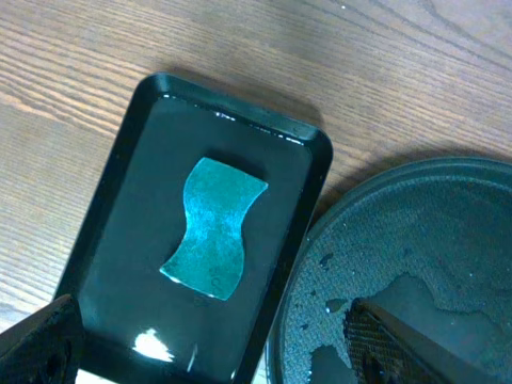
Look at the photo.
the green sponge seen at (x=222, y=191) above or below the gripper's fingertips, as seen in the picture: above
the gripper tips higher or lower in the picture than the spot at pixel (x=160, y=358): higher
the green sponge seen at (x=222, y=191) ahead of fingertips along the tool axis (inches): 8
